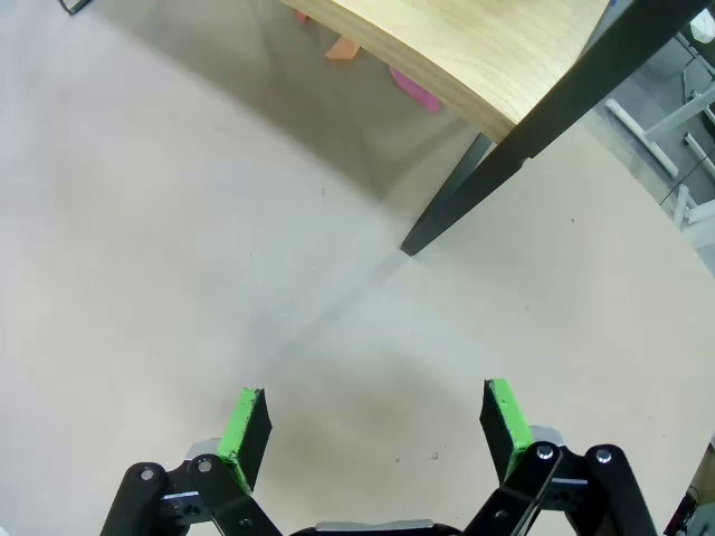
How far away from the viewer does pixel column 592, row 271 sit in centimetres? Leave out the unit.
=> 29
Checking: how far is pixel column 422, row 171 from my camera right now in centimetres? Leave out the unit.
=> 28
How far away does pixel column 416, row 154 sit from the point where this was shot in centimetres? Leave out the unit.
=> 28
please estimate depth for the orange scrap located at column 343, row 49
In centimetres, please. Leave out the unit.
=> 29
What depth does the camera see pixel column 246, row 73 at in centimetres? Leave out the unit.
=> 28
